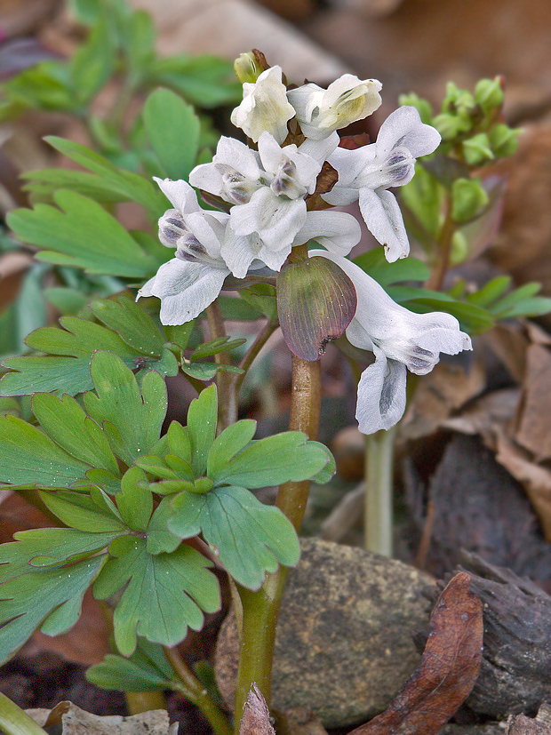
Which is at a greater distance from the camera, the green stem at column 275, row 582 or the compound leaf at column 83, row 237?
a: the green stem
b: the compound leaf
b

how long is the gray rock at column 339, row 635
a: 57 mm
b: 102 mm
a

Would the gray rock at column 339, row 635 make it through a 82 mm-wide passage?
a: Yes
b: No
a

Quick one: depth of the white flower at column 392, row 346?
a: 51 mm
b: 99 mm
c: 192 mm
c

